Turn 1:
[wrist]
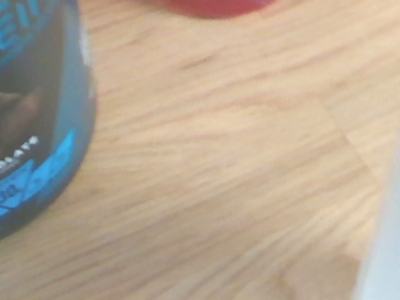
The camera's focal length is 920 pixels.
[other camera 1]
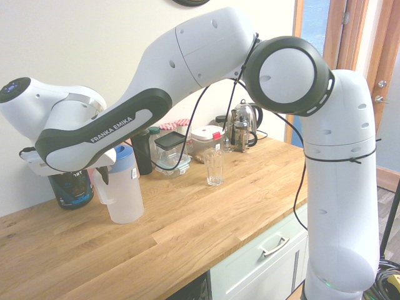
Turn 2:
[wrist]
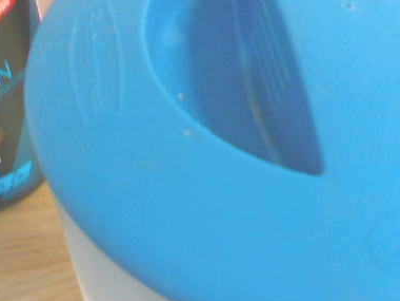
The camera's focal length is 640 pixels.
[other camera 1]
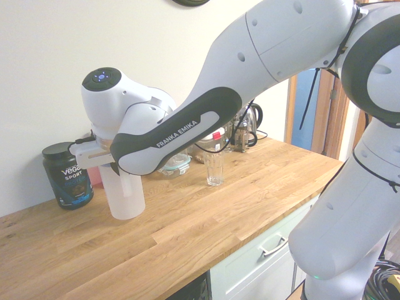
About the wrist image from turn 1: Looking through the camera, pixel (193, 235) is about 37.1 centimetres away.
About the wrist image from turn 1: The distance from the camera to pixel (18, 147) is 32.6 centimetres.
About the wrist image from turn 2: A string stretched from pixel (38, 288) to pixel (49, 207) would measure 6.1 centimetres.
